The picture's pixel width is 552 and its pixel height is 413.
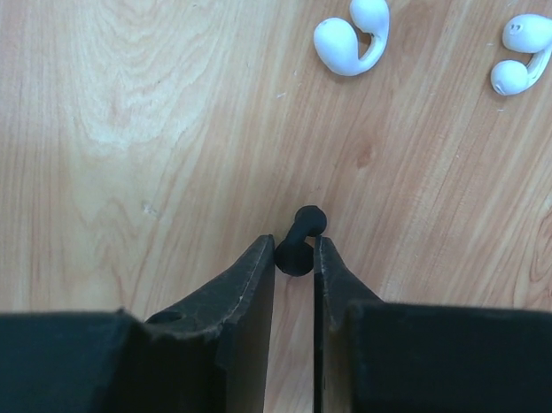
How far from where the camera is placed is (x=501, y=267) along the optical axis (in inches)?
6.59

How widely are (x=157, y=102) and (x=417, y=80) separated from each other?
3.75 inches

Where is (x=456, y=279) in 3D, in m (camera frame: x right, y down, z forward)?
(0.082, 0.033, 0.167)

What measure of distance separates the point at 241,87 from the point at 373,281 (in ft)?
0.318

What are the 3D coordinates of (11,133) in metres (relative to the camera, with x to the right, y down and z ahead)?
(-0.089, -0.025, 0.134)

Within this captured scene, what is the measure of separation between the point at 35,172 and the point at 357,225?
12.0 centimetres

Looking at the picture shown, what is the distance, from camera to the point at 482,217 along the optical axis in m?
0.159

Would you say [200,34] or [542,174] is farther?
[542,174]

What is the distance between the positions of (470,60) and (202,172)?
110 millimetres

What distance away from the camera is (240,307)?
0.270ft

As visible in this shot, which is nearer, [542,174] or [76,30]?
[76,30]

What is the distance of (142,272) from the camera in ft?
0.502

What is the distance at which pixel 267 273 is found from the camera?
0.117 m

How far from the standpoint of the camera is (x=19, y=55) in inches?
4.99

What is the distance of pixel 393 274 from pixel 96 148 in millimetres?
128

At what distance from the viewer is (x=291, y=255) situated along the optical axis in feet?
0.474

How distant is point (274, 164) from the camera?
14.4 centimetres

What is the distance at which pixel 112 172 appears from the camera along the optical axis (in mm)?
140

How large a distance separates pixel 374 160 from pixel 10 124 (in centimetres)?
12.9

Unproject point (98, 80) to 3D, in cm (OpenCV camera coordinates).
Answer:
(-5.9, -4.2, 13.1)
